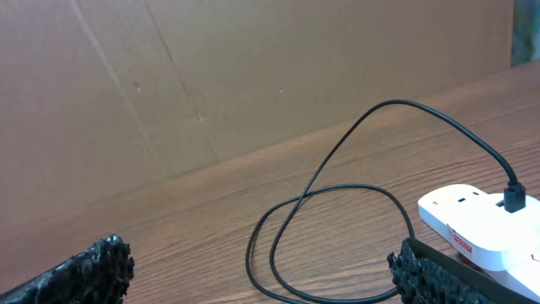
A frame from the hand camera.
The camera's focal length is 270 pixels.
Query: how far ahead along the gripper direction is the socket at x=472, y=220
Report lengths in centimetres.
Result: 11 cm.
Query: Lateral offset direction of the socket at x=472, y=220 relative to the TCP: left or right?
Result: Right.
